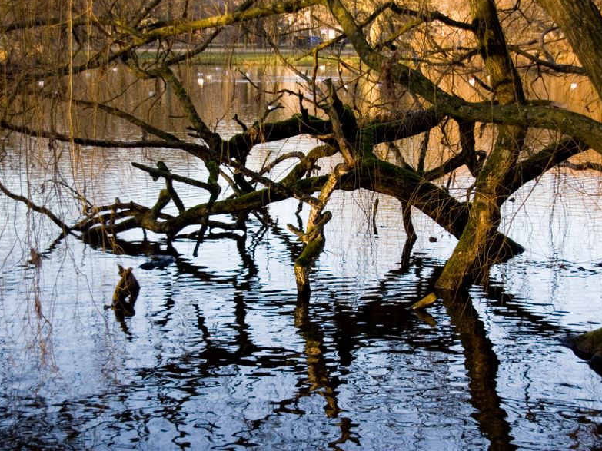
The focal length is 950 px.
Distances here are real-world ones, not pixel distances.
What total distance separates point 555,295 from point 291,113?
1108 centimetres

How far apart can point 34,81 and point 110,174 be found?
30.6ft

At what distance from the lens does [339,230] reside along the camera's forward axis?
1116 centimetres

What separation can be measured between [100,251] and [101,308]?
8.44 feet

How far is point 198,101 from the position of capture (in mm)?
16113

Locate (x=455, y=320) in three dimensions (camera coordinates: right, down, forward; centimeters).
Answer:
(129, 80, 793)

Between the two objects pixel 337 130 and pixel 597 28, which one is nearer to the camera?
pixel 597 28

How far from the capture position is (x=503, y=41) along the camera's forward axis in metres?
8.14

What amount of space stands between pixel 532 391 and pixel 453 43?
399 cm

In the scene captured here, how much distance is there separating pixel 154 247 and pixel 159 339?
364 centimetres

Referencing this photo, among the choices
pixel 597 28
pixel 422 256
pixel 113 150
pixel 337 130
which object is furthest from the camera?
pixel 113 150

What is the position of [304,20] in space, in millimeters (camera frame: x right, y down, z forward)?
(31, -1639, 7609)

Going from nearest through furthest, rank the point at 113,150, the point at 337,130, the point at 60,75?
the point at 60,75 → the point at 337,130 → the point at 113,150

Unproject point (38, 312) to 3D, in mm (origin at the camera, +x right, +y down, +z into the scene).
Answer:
(-1204, 399, 4383)

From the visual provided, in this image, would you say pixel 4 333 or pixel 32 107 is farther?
pixel 4 333

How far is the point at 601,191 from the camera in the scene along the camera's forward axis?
843 centimetres

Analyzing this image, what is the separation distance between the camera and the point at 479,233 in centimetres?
821

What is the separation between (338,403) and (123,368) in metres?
1.61

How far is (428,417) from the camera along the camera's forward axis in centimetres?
577

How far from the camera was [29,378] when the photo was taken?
637cm

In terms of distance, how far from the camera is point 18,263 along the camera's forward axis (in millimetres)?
9294

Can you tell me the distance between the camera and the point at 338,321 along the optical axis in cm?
782

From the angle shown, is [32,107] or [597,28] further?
[597,28]
